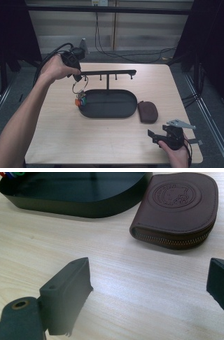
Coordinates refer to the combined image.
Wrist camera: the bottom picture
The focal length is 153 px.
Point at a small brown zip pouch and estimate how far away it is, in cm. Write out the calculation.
Location: (177, 208)
Endpoints: (142, 199), (214, 219)
Size in the image = √((214 - 142)² + (219 - 199)²) = 75 px
True size ≈ 8.4 cm
Distance from the camera = focal length × true size / size in the image = 153 × 8.4 / 75 = 17.1 cm
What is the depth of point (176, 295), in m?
0.141
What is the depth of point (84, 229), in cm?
21.3
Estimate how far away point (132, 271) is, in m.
0.163
